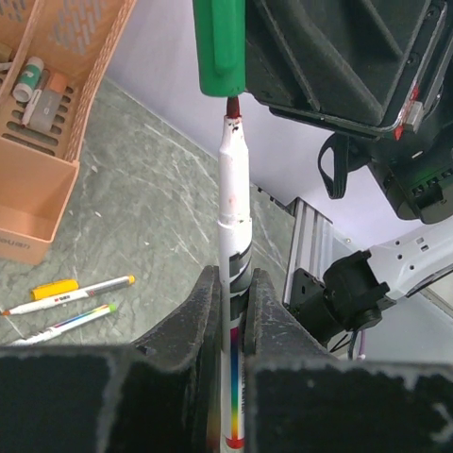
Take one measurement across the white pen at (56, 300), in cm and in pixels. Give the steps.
Physical size ≈ 13.0 cm
Edge pixels: (4, 315), (134, 278)
Apparent size = √((134 - 4)² + (315 - 278)²) = 135 px
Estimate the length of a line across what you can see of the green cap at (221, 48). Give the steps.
Physical size ≈ 1.0 cm
Edge pixels: (197, 48), (244, 48)
Apparent size = 244 - 197 = 47 px
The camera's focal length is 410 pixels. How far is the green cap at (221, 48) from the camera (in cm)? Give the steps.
Depth = focal length × physical size / apparent size = 410 × 1.0 / 47 = 8.7 cm
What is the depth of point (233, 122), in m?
0.10
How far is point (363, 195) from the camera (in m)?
0.79
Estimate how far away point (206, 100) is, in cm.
71.9
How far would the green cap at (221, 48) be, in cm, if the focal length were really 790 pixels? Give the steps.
Depth = focal length × physical size / apparent size = 790 × 1.0 / 47 = 16.8 cm
